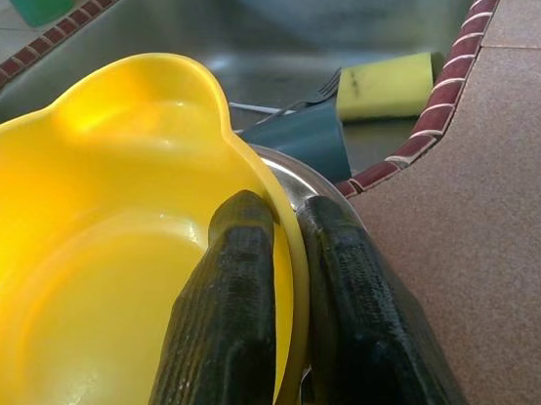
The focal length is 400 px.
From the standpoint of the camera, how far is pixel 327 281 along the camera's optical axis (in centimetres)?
6.8

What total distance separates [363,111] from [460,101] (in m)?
0.222

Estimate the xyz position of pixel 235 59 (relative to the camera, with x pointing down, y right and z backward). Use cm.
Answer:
(-19.2, -4.6, -51.5)

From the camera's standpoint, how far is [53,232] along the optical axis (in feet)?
0.467

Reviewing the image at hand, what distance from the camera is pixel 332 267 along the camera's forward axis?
0.226 ft

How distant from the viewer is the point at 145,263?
14.1cm

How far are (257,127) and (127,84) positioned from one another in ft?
0.736

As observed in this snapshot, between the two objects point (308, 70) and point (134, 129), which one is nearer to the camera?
point (134, 129)

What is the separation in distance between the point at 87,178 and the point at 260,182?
0.078 meters

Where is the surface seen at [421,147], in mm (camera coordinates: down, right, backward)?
(-23, 62, -163)

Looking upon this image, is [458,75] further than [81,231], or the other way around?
[458,75]

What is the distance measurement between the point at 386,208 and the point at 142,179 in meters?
0.090

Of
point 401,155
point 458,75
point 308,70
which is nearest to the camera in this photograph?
point 401,155

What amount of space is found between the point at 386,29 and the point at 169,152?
0.344m

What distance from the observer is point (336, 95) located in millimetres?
432

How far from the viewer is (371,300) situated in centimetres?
6.2

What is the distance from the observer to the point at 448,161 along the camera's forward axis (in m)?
0.153

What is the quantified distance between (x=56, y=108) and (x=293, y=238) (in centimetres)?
9.0

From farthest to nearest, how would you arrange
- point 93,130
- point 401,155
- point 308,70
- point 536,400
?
point 308,70, point 401,155, point 93,130, point 536,400

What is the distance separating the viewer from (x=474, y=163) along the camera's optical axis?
0.149 meters

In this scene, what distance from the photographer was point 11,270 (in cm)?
13.9

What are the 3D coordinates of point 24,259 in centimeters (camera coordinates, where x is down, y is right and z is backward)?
(2.1, -9.0, -14.0)

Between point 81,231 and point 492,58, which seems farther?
point 492,58
